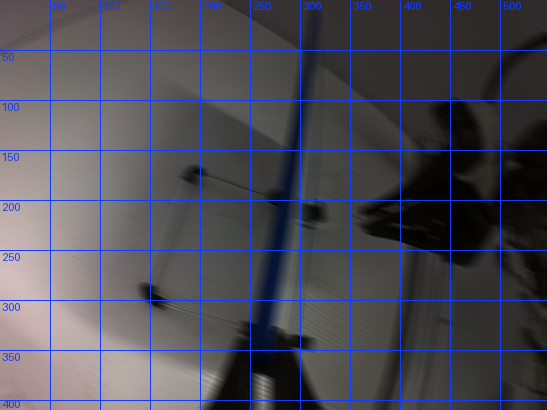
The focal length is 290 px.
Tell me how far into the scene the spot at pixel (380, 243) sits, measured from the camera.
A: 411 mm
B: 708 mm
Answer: A
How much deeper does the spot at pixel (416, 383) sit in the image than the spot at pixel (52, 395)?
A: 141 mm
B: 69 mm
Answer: A
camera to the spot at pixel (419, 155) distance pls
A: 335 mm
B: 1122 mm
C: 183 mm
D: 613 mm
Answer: D
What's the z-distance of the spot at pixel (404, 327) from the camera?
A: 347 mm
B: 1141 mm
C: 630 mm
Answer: A
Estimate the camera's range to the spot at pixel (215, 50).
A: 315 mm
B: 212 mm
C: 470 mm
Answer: C
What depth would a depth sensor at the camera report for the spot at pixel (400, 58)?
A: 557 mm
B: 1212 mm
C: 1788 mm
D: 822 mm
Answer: A
